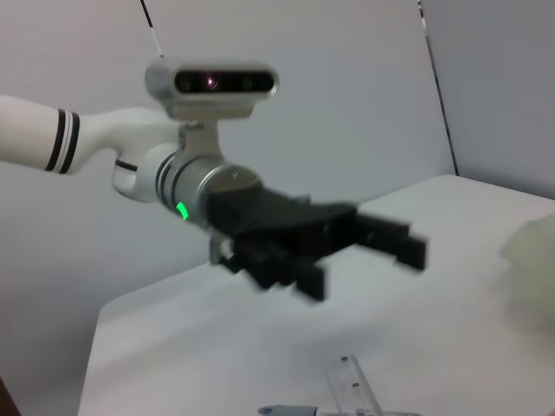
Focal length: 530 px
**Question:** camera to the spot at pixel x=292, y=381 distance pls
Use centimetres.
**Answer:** 47.6 cm.

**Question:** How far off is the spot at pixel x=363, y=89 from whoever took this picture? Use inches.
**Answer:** 34.0 in.

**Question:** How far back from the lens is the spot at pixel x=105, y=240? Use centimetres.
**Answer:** 82.6 cm.

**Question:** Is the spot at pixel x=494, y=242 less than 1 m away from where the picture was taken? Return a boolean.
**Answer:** True

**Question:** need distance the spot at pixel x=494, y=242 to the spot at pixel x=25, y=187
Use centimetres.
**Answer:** 63.8 cm.

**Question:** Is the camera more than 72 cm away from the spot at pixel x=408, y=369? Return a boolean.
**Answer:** False

